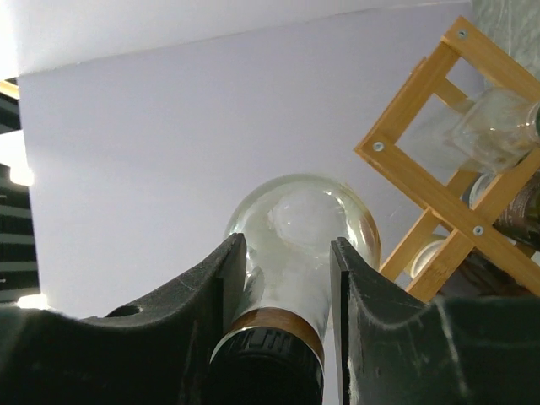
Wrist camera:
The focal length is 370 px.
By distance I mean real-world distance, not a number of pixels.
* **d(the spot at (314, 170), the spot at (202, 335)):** 0.592 m
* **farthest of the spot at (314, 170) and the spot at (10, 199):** the spot at (10, 199)
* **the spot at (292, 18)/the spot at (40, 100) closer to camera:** the spot at (292, 18)
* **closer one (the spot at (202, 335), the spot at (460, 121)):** the spot at (202, 335)
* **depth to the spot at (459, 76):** 0.613 m
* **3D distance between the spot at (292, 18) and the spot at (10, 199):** 2.418 m
